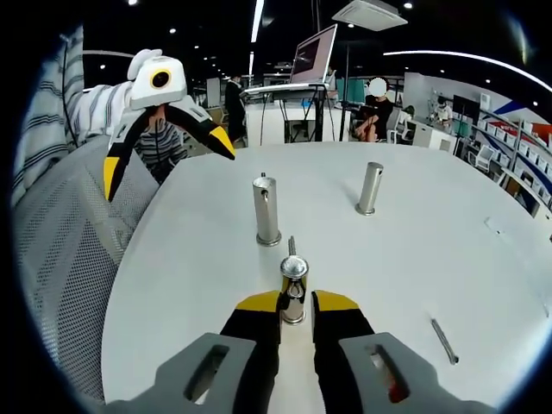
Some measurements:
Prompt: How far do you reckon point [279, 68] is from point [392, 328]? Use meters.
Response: roughly 5.679 meters

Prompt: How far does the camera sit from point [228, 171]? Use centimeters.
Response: roughly 33.3 centimeters

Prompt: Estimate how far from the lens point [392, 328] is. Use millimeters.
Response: roughly 101 millimeters

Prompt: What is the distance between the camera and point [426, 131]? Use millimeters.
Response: roughly 2218 millimeters

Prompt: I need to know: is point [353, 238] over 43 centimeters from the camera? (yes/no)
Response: no

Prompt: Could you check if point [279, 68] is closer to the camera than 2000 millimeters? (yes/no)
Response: no

